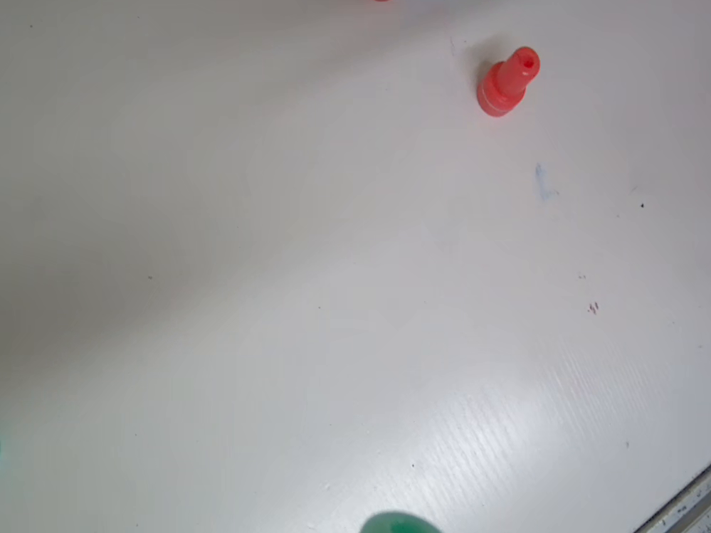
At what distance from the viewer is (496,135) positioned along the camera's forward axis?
0.316 meters

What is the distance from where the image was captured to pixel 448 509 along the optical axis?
0.888ft

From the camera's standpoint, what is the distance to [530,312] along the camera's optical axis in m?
0.303

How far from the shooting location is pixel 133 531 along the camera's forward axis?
23.2cm

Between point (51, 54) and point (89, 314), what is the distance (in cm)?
12.5

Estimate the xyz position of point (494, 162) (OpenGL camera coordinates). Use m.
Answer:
(0.090, 0.060, -0.312)

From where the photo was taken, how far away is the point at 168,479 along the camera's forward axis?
23.9 centimetres

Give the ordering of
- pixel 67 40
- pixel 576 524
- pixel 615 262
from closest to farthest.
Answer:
pixel 67 40 < pixel 576 524 < pixel 615 262

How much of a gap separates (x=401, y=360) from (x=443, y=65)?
0.576 feet

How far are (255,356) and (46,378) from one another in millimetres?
100

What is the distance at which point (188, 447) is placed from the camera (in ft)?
0.800

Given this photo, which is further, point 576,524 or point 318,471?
point 576,524

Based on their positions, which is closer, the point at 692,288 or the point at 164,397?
the point at 164,397

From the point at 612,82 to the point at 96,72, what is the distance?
1.065 ft

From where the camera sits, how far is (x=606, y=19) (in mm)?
350

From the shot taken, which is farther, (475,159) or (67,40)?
(475,159)

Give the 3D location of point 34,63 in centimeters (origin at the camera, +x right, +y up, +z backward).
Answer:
(-16.0, 9.3, -25.7)

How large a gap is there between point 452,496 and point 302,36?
0.268 metres

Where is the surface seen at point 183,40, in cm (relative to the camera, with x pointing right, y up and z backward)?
(-9.2, 11.2, -27.7)

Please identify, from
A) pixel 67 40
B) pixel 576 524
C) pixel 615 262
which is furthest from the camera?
pixel 615 262

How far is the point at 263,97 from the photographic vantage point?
0.283 meters

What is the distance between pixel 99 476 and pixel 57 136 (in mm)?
161

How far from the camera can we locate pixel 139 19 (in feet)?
0.896
